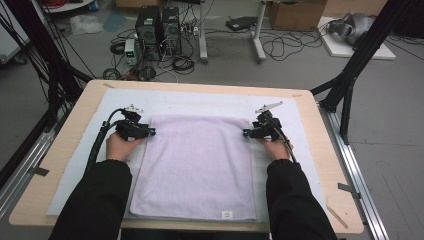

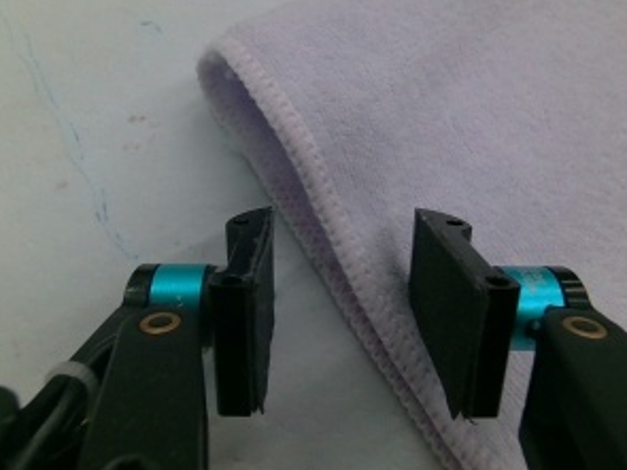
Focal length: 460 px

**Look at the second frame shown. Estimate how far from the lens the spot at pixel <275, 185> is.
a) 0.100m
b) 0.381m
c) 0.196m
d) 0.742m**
a

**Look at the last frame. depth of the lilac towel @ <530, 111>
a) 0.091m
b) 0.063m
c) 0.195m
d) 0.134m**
d

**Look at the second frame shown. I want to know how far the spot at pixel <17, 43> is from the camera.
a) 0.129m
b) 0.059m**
a

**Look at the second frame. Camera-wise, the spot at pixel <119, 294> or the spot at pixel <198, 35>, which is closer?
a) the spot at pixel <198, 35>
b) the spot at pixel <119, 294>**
b

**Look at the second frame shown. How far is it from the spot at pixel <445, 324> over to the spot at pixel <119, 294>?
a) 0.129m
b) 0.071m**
b

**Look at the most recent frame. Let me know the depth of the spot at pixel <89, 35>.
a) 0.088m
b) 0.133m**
b

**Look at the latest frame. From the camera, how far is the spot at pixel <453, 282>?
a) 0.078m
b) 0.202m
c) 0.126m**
a

